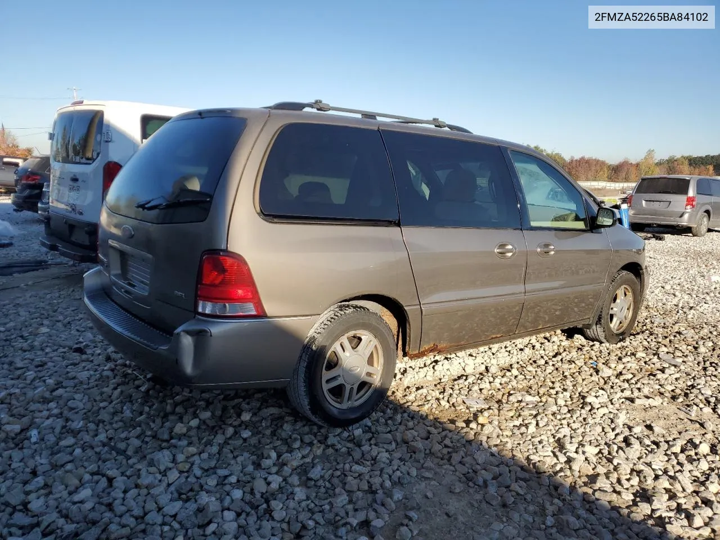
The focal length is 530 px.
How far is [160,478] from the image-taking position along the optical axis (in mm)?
2686

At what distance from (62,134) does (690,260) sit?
38.1ft

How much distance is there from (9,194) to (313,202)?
22.0 m

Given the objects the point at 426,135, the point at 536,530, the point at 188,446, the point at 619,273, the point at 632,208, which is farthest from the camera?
the point at 632,208

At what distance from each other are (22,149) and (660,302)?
51.7 meters

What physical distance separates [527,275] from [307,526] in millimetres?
2491

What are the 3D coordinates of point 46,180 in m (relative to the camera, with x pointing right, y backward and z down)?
(-6.99, -11.73, -2.00)

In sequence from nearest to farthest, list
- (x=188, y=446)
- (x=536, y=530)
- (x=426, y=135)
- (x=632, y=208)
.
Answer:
(x=536, y=530)
(x=188, y=446)
(x=426, y=135)
(x=632, y=208)

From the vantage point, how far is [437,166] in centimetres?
370

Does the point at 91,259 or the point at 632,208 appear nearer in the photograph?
the point at 91,259

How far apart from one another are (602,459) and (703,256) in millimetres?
10784

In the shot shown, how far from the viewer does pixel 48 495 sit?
8.23 ft

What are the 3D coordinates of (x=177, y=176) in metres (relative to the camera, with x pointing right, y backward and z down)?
(-1.03, -2.97, -0.53)

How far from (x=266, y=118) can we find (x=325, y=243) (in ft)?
2.53

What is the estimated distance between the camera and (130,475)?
269cm

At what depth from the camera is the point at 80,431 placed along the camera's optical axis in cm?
306

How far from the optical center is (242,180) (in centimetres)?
274

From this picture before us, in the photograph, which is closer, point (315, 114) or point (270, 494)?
point (270, 494)

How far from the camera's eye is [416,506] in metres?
2.59

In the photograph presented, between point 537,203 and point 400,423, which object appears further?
point 537,203

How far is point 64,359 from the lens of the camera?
406 cm

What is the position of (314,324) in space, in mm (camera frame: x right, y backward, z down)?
(-256, -2930, 306)

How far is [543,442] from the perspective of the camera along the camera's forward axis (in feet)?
10.7
